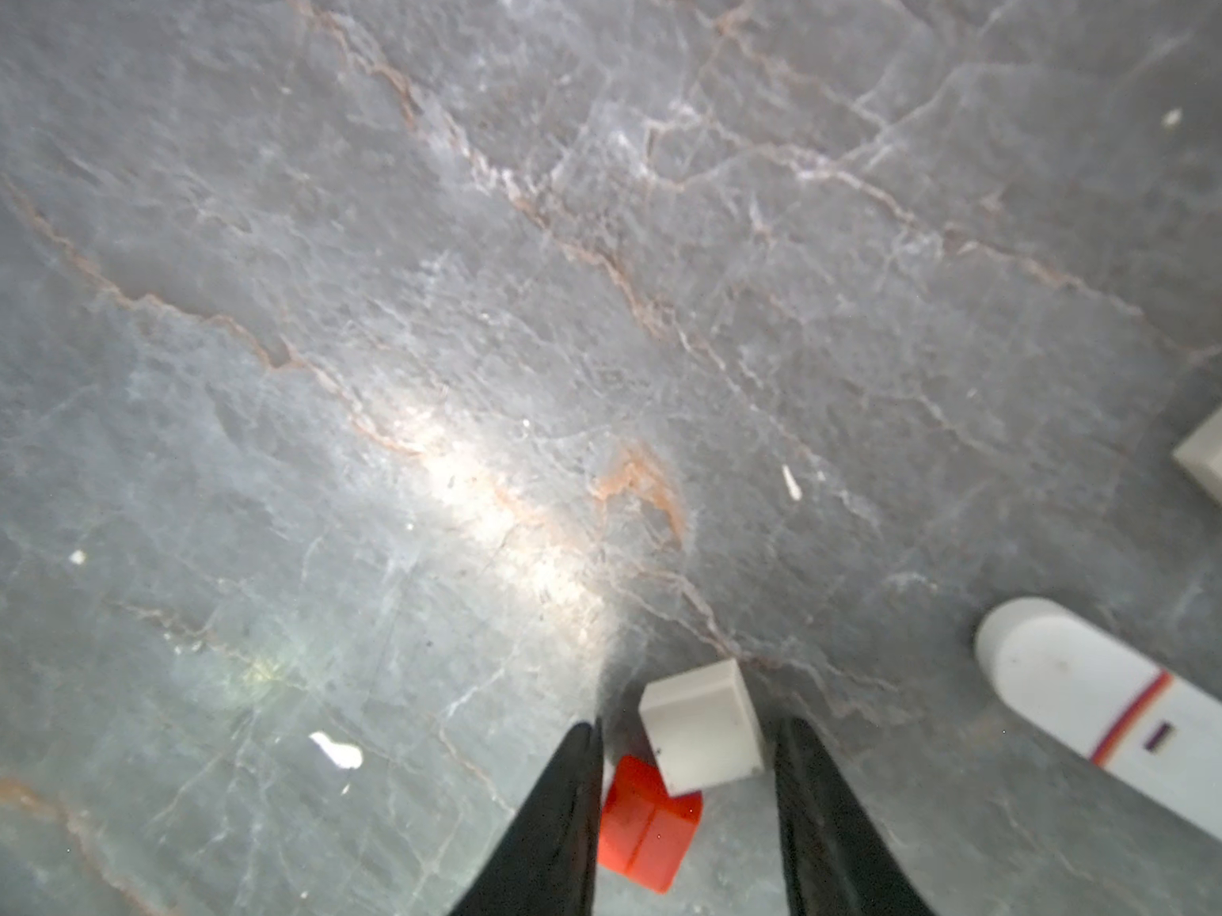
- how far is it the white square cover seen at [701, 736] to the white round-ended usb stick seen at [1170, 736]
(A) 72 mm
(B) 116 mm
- A
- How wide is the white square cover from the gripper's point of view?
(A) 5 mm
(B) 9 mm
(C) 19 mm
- C
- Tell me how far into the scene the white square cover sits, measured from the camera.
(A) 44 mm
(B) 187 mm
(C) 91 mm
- C
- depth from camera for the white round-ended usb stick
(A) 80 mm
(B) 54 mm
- A
